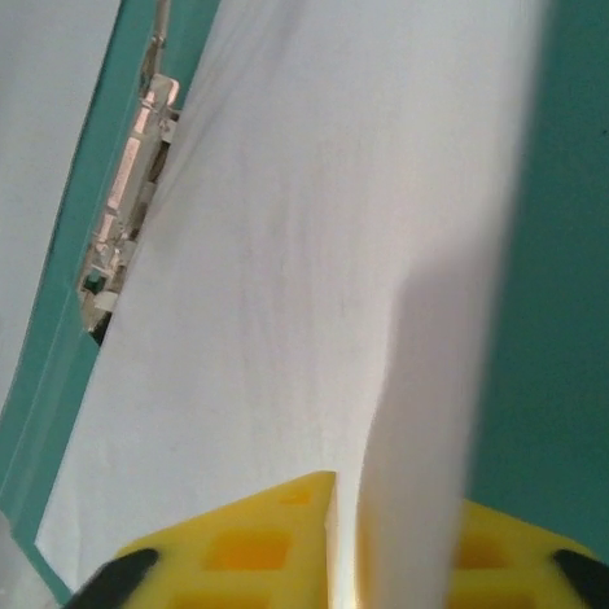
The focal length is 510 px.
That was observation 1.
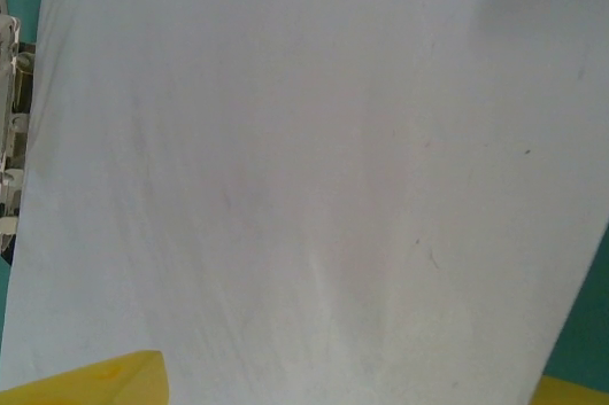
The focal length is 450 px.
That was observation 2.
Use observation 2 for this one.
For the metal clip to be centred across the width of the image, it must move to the right.
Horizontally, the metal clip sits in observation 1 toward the left.
